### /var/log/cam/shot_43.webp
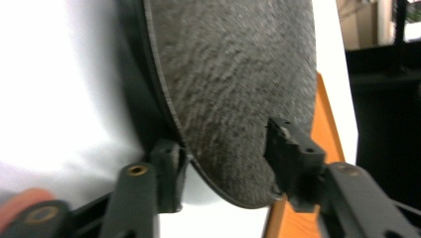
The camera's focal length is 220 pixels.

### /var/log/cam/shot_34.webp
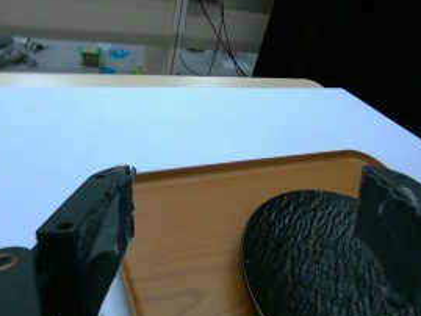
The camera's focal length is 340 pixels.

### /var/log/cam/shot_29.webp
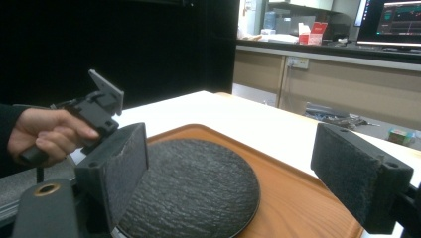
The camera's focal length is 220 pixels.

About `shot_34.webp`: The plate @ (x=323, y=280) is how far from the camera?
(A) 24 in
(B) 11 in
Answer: (B) 11 in
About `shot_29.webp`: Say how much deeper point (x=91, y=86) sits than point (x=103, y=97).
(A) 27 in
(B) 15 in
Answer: (B) 15 in
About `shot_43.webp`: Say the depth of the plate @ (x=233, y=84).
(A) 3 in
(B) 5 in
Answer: (B) 5 in
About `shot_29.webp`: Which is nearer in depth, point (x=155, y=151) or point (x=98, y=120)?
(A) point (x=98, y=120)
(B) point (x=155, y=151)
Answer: (A) point (x=98, y=120)
